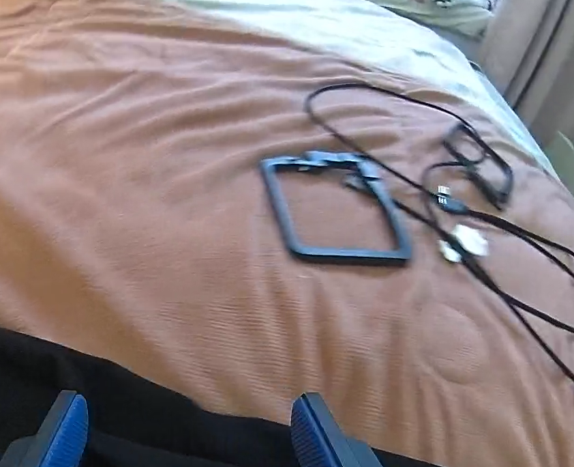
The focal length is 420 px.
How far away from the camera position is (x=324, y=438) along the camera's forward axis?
0.284 feet

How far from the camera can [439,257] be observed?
0.271m

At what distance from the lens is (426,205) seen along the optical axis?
0.314 meters

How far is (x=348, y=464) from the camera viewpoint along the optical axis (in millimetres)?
77

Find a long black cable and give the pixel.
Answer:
(534, 255)

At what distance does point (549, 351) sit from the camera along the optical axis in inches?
9.68

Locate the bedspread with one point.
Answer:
(56, 119)

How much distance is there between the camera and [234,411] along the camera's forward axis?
0.562ft
